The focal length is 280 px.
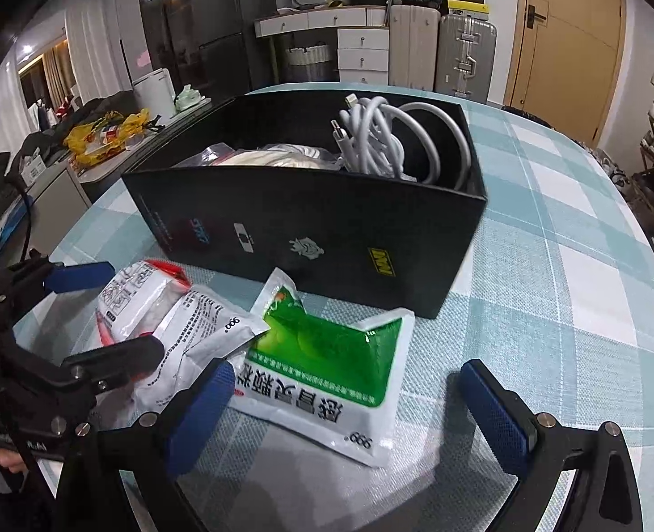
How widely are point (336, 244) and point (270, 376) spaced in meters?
0.06

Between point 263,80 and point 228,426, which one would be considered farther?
point 263,80

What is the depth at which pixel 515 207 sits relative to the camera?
0.18 meters

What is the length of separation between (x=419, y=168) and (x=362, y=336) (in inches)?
5.15

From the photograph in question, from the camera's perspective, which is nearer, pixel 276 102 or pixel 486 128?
pixel 276 102

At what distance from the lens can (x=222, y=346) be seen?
112 mm

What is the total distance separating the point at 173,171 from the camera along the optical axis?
10.4cm

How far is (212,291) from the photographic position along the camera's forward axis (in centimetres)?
14.3

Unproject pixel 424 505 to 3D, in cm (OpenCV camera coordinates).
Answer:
(3.7, 9.5, 7.3)

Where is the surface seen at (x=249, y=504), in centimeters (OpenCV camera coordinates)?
(-3.5, 9.7, 7.8)

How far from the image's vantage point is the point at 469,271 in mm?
147

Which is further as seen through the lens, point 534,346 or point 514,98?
point 514,98

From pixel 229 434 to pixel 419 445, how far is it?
83 mm

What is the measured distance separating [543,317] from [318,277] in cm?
13.2

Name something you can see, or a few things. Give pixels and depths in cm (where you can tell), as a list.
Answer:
- side counter (95, 172)
- silver packet (195, 339): 11.5 cm

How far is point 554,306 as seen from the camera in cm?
12.4

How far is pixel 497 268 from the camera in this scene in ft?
0.48

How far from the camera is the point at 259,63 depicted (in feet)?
5.65
